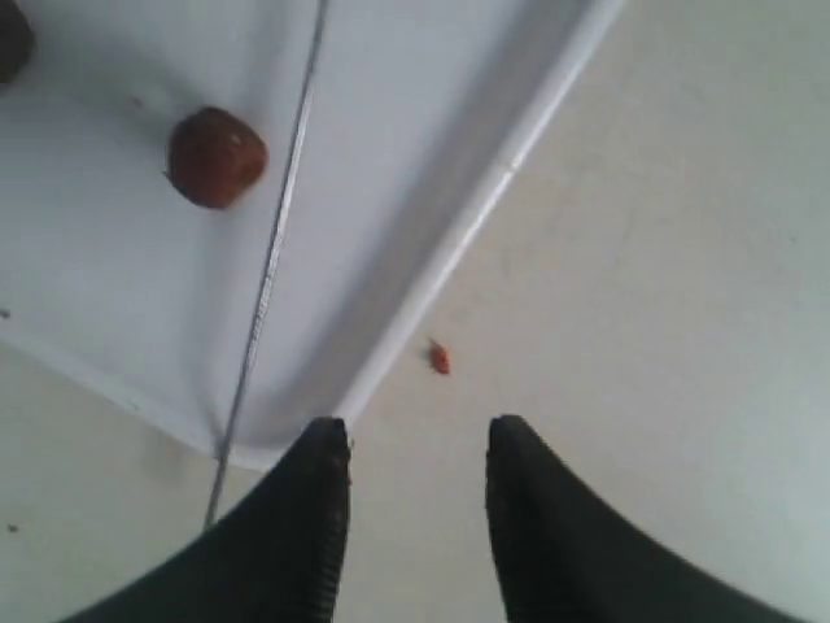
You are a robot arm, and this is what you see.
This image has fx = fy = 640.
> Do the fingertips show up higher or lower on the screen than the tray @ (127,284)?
The fingertips are lower in the image.
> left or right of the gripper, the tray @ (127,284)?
Should be left.
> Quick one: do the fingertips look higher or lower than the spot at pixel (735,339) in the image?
In the image, the fingertips appear lower than the spot at pixel (735,339).
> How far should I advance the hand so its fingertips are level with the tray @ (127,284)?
The tray @ (127,284): 7.2 cm.
